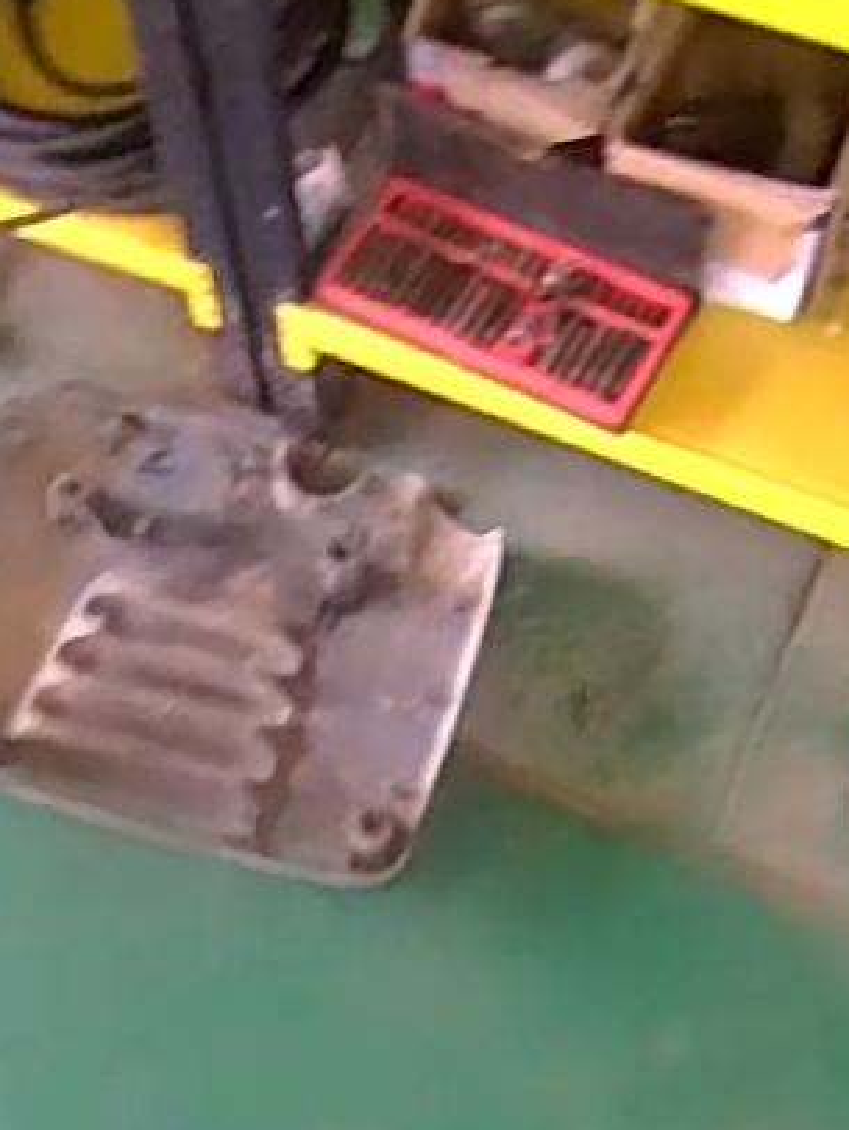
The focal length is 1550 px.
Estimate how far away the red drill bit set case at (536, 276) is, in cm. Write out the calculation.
Opposite edges: (343, 162), (698, 307)
Actual span ≈ 33.5 cm
Span in the image = √((698 − 343)² + (307 − 162)²) = 383 px
Distance = focal length × actual span / span in the image = 1550 × 33.5 / 383 = 135.6 cm
